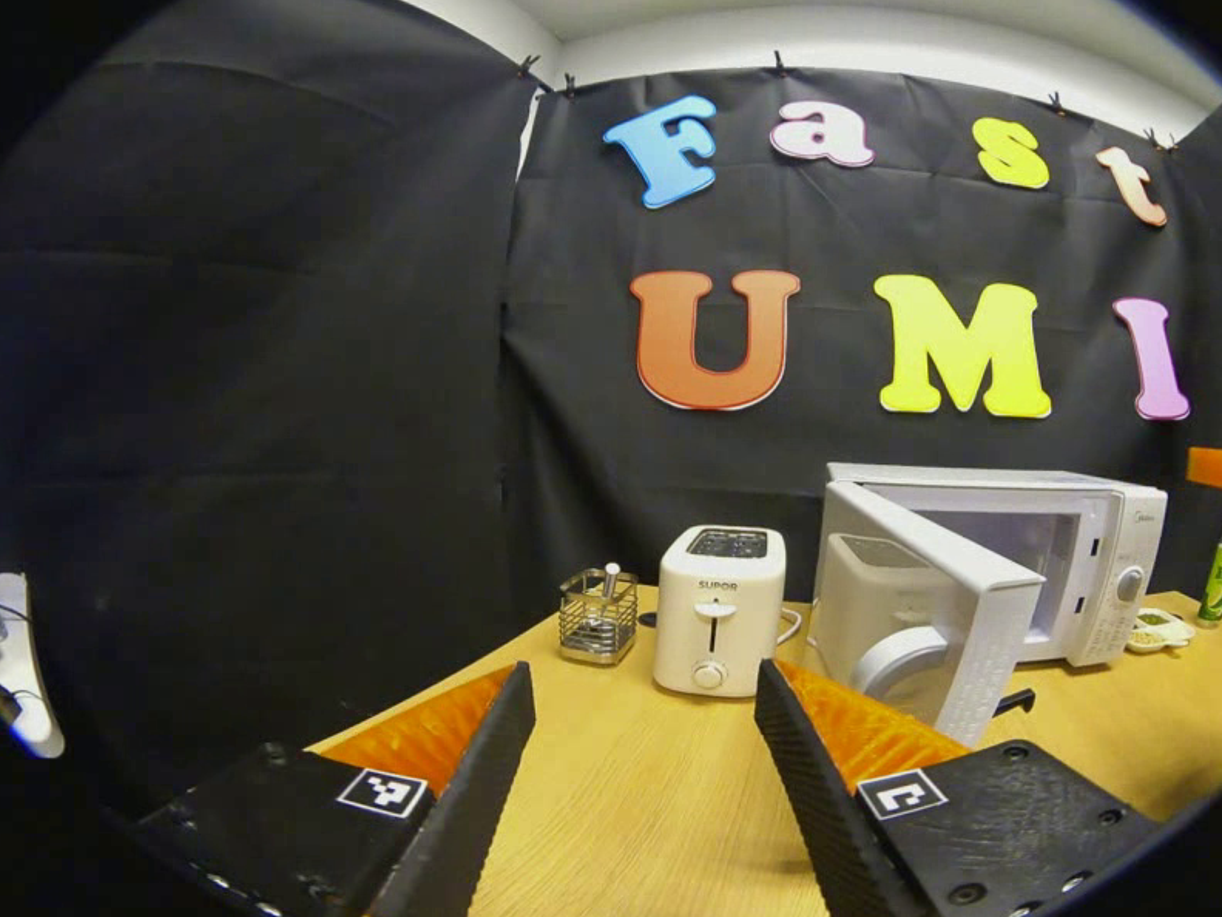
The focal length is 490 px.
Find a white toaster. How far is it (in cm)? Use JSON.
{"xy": [718, 622], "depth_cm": 41.6}
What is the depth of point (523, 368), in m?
0.90
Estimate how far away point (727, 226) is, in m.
0.85
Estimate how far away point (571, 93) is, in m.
0.91
